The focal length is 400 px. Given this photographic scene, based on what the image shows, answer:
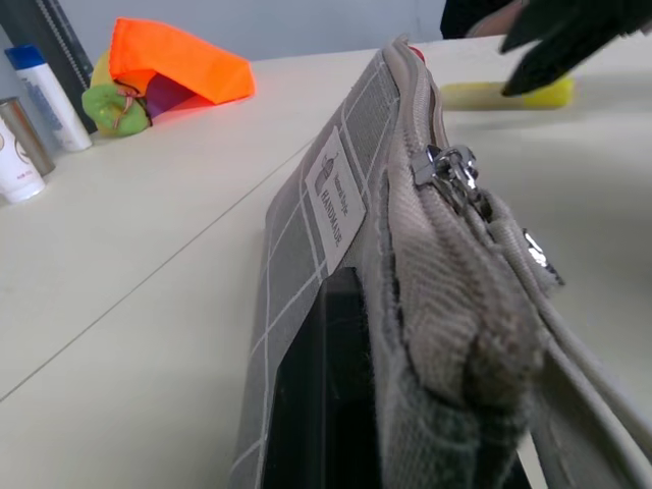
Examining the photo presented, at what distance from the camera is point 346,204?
0.13 meters

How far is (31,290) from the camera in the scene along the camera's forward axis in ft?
0.86

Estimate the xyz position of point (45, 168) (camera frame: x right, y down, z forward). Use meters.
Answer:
(-0.329, -0.093, 0.468)

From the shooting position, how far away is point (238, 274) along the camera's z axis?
223 millimetres

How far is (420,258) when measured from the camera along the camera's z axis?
6.4cm

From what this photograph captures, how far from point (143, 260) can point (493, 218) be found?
9.32 inches

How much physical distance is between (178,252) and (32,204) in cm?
25.8

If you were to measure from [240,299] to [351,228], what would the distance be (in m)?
0.11

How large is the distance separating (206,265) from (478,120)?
237mm

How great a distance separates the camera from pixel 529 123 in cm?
29.8

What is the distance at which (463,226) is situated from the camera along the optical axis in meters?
0.07

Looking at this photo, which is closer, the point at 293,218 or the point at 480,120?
the point at 293,218

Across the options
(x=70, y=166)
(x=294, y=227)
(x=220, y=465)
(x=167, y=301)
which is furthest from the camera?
(x=70, y=166)

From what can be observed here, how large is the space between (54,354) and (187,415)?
101mm

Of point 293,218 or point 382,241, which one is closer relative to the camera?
point 382,241

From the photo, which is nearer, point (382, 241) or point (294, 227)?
point (382, 241)

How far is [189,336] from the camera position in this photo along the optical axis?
0.19 meters

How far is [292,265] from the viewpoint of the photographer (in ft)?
0.49

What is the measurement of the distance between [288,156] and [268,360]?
0.780ft

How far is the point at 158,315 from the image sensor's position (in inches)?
8.27

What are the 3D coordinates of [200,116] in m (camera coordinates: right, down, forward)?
(-0.165, -0.171, 0.527)

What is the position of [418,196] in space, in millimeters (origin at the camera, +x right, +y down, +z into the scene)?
(17, -9, 74)

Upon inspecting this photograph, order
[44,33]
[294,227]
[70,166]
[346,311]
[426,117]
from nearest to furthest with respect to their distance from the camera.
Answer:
[346,311], [426,117], [294,227], [70,166], [44,33]
